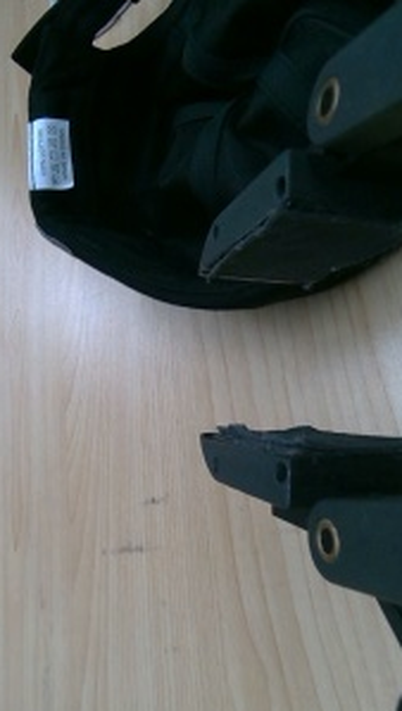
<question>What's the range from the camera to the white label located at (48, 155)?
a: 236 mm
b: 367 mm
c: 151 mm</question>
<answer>a</answer>
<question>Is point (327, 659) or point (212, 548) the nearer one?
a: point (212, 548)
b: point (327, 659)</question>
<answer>b</answer>
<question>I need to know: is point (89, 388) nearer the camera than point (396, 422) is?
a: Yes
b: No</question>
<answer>b</answer>
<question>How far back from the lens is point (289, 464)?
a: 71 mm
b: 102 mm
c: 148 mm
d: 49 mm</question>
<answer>a</answer>
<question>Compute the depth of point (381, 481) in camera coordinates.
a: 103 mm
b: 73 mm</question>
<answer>b</answer>
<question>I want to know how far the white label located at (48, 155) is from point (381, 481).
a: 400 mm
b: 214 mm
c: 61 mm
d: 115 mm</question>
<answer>b</answer>
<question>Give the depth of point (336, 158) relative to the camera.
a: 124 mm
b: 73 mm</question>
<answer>b</answer>
